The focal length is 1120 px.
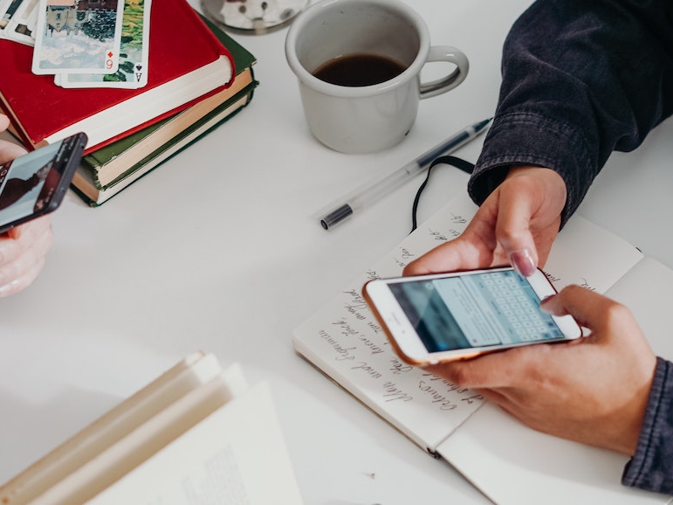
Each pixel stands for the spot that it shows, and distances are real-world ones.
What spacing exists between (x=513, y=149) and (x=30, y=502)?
0.55 meters

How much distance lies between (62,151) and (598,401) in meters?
0.49

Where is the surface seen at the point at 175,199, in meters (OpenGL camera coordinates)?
(-0.16, 0.05, -1.12)

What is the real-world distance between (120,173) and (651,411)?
553 mm

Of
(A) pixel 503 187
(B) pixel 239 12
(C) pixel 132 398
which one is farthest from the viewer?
(B) pixel 239 12

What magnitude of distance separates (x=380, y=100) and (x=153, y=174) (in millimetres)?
250

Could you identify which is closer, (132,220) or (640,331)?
(640,331)

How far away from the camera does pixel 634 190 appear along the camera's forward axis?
1114 mm

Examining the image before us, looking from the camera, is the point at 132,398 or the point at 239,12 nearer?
the point at 132,398

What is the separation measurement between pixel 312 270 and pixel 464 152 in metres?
0.22

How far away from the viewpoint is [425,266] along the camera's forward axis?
982mm

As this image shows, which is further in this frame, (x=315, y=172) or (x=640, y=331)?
(x=315, y=172)

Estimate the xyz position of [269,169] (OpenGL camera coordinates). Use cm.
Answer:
(-7, 9, -115)

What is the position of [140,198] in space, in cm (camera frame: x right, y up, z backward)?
(-20, 5, -112)

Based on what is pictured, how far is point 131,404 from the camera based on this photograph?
0.81m

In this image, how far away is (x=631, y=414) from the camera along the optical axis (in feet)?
2.92

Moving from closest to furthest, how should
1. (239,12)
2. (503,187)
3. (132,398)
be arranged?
(132,398)
(503,187)
(239,12)

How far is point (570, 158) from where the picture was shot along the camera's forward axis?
105 centimetres

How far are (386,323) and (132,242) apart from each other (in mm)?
317

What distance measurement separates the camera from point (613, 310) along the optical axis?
0.92 metres

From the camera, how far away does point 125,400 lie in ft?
2.84

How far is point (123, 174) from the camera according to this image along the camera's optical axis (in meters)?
1.12

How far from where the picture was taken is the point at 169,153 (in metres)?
1.15
